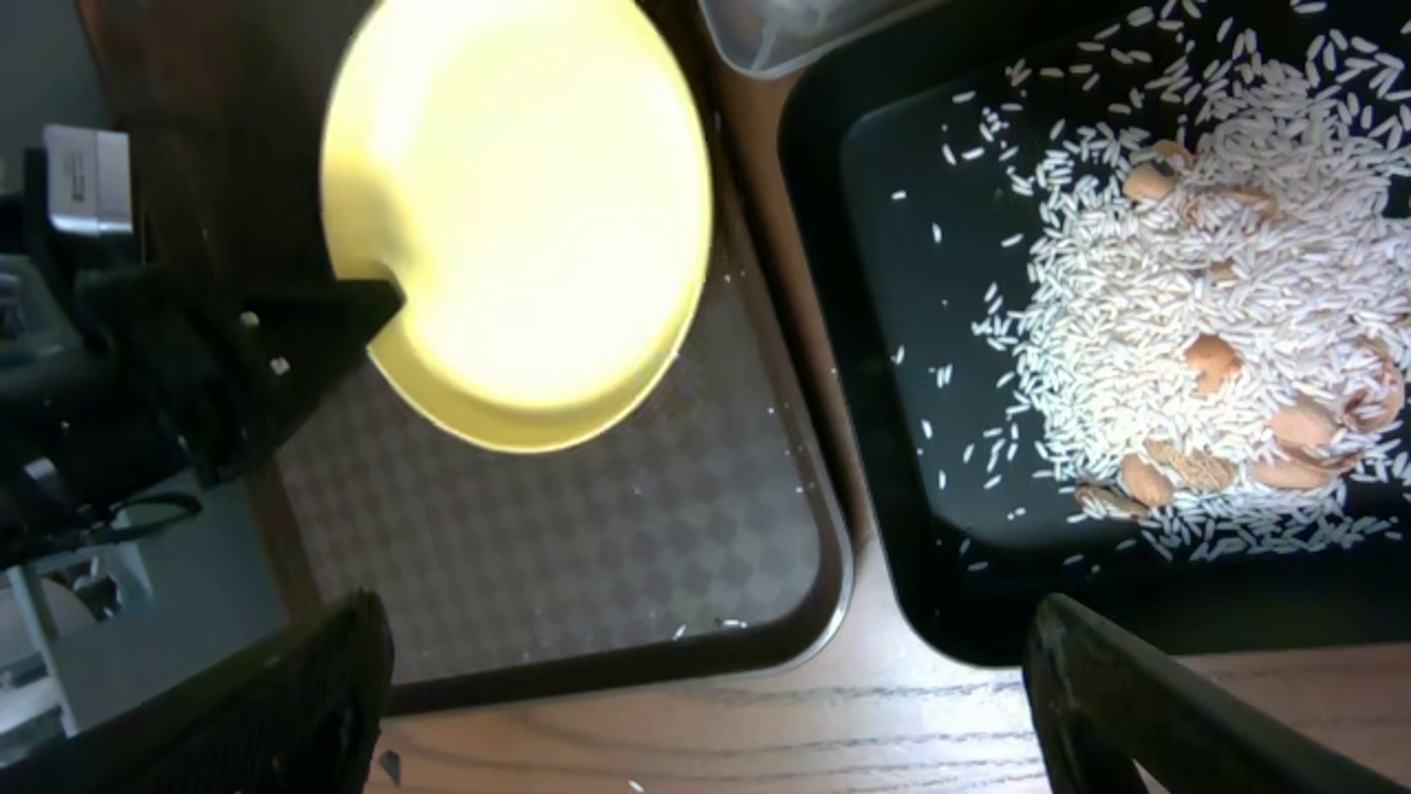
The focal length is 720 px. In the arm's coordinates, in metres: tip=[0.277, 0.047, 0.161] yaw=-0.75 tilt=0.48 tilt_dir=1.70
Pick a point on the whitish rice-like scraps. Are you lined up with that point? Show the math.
Whitish rice-like scraps: pixel (1167, 309)
Spot straight below the gripper: (874, 448)
Error right in the image ≈ 0.082 m
Error up in the image ≈ 0.045 m
Image right, in the arm's axes = (cos(yaw), sin(yaw)) = (cos(-0.75), sin(-0.75)) = (0.732, -0.682)
Image up, in the arm's axes = (-sin(yaw), cos(yaw)) = (0.682, 0.732)
Move = error right × image right + error up × image up = 0.082 × (0.732, -0.682) + 0.045 × (0.682, 0.732) = (0.091, -0.023) m
Goal = tip + move = (0.277, 0.047) + (0.091, -0.023) = (0.368, 0.024) m
Distance to move = √(0.091² + (-0.023)²) = 0.094 m
Lined up (within 0.02 m)? 0.094 ≥ 0.02, so no
